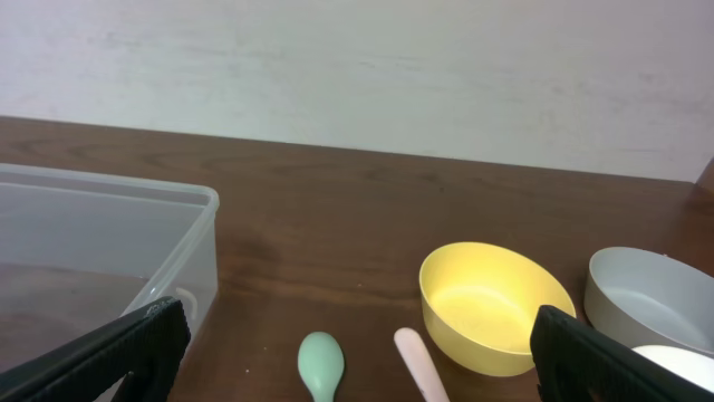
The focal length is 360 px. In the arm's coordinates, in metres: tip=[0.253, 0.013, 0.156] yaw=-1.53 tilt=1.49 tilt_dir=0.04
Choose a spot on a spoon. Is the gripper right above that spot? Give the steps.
Spoon: pixel (320, 359)
Where the gripper would land: below the image
Gap right in the image: about -0.021 m
Gap up in the image: about 0.108 m
Image right, in the arm's axes = (cos(yaw), sin(yaw)) = (cos(-1.53), sin(-1.53)) = (0.041, -0.999)
Image up, in the arm's axes = (-sin(yaw), cos(yaw)) = (0.999, 0.041)
Move = gap right * image right + gap up * image up = -0.021 * (0.041, -0.999) + 0.108 * (0.999, 0.041) = (0.107, 0.025) m
Goal = tip + move = (0.253, 0.013) + (0.107, 0.025) = (0.360, 0.038) m
Distance to move = sqrt(0.107^2 + 0.025^2) = 0.110 m
Lined up (within 0.02 m)? 0.110 >= 0.02, so no
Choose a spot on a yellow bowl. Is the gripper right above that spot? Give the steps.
Yellow bowl: pixel (486, 288)
Where the gripper would land: below the image
Gap right in the image: about 0.130 m
Gap up in the image: about 0.195 m
Image right, in the arm's axes = (cos(yaw), sin(yaw)) = (cos(-1.53), sin(-1.53)) = (0.041, -0.999)
Image up, in the arm's axes = (-sin(yaw), cos(yaw)) = (0.999, 0.041)
Move = gap right * image right + gap up * image up = 0.130 * (0.041, -0.999) + 0.195 * (0.999, 0.041) = (0.200, -0.122) m
Goal = tip + move = (0.253, 0.013) + (0.200, -0.122) = (0.453, -0.109) m
Distance to move = sqrt(0.200^2 + (-0.122)^2) = 0.234 m
Lined up (within 0.02 m)? 0.234 >= 0.02, so no
